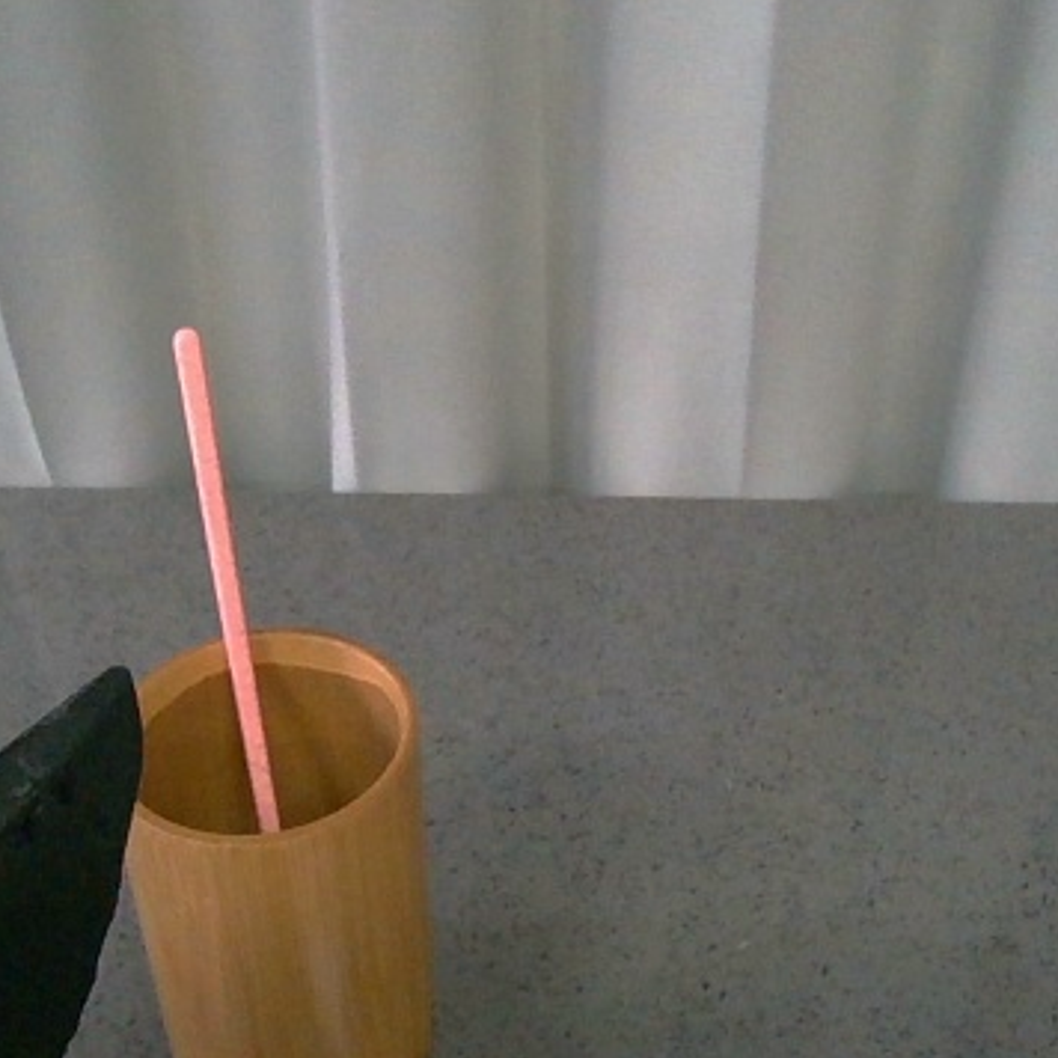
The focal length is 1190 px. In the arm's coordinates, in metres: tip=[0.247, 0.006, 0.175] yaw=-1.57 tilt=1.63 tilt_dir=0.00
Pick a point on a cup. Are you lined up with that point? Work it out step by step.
Cup: at (289, 940)
Where the gripper would land if it went straight down: below the image
Error right in the image ≈ -0.067 m
Error up in the image ≈ 0.125 m
Image right, in the arm's axes = (cos(yaw), sin(yaw)) = (cos(-1.57), sin(-1.57)) = (0.001, -1.000)
Image up, in the arm's axes = (-sin(yaw), cos(yaw)) = (1.000, 0.001)
Move = error right × image right + error up × image up = -0.067 × (0.001, -1.000) + 0.125 × (1.000, 0.001) = (0.125, 0.067) m
New position = tip + move = (0.247, 0.006) + (0.125, 0.067) = (0.372, 0.073) m
Length of the move = √(0.125² + 0.067²) = 0.142 m
Lined up (within 0.02 m)? 0.142 ≥ 0.02, so no
